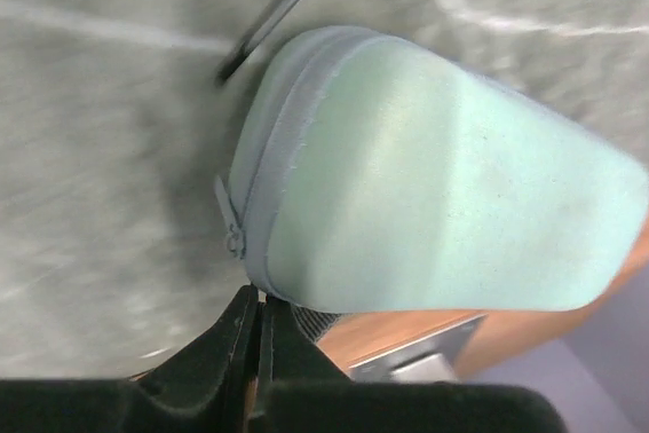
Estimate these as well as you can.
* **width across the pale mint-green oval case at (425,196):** 3 inches.
